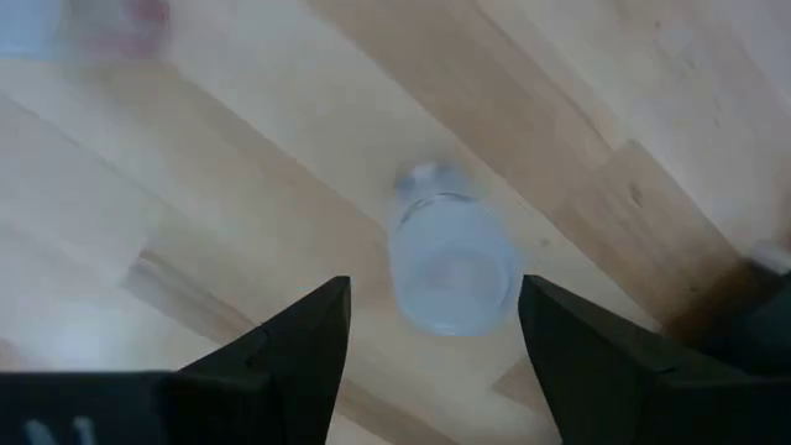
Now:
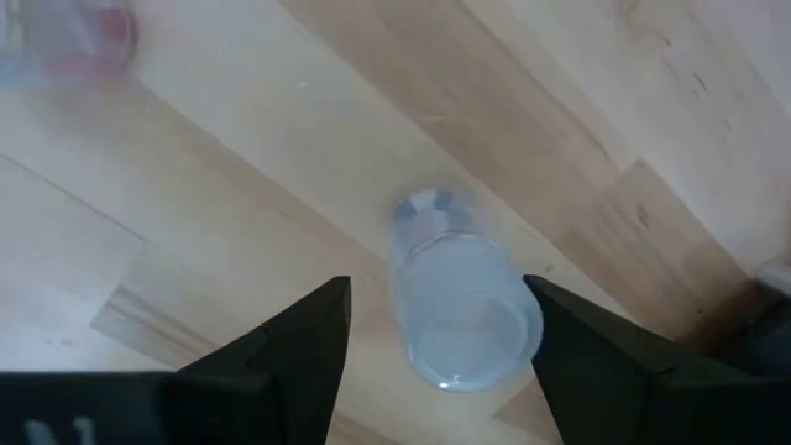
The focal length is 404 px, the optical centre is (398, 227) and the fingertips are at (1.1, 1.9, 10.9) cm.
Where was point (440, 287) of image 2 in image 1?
[429, 241]
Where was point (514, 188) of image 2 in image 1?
[511, 164]
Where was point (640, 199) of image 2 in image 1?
[634, 178]
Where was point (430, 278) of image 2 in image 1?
[421, 234]
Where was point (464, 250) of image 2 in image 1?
[455, 211]
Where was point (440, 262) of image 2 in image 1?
[432, 222]
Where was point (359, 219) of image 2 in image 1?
[363, 192]
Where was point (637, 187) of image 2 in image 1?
[630, 166]
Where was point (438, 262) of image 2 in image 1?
[430, 222]
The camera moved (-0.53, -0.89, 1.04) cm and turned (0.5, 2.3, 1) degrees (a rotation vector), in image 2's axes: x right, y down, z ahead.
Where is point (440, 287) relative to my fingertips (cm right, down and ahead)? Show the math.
In image 1: (429, 241)
Lens distortion: small
With the camera's turn undone = (429, 241) rotated by (-0.5, -2.3, -1) degrees = (413, 244)
Disparity in y = 244 − 287 = -43 px
Pixels from centre = 244 − 227 = 17 px
Depth = (focal length × move down − pixels from centre × move ahead) / disparity = (404 × (-0.89) − 17 × 1.04) / (-43) = (-359.56 − 17.68) / (-43) = -377.24 / (-43) = 8.8 cm
Right of the camera = (x − centre x) × depth / focal length = (440 − 398) × 8.8 / 404 = 0.9 cm
Down from the camera = (y − centre y) × depth / focal length = (287 − 227) × 8.8 / 404 = 1.3 cm
From the fingertips = (right, down, depth) − fingertips = (0.9, 1.3, 8.8) − (1.1, 1.9, 10.9) = (-0.2, -0.6, -2.1) cm
Between the fingers? maybe
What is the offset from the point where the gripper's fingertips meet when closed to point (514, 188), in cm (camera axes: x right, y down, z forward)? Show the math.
In image 1: (511, 164)
Lens distortion: small
With the camera's turn undone = (511, 164) rotated by (-0.5, -2.3, -1) degrees = (492, 166)
Disparity in x = 492 − 514 = -22 px
Pixels from centre = 492 − 398 = 94 px
Depth = (focal length × move right − pixels from centre × move ahead) / disparity = (404 × (-0.53) − 94 × 1.04) / (-22) = (-214.12 − 97.76) / (-22) = -311.88 / (-22) = 14.2 cm
Right of the camera = (x − centre x) × depth / focal length = (514 − 398) × 14.2 / 404 = 4.1 cm
Down from the camera = (y − centre y) × depth / focal length = (188 − 227) × 14.2 / 404 = -1.4 cm
From the fingertips = (right, down, depth) − fingertips = (4.1, -1.4, 14.2) − (1.1, 1.9, 10.9) = (3.0, -3.3, 3.3) cm
Between the fingers? no
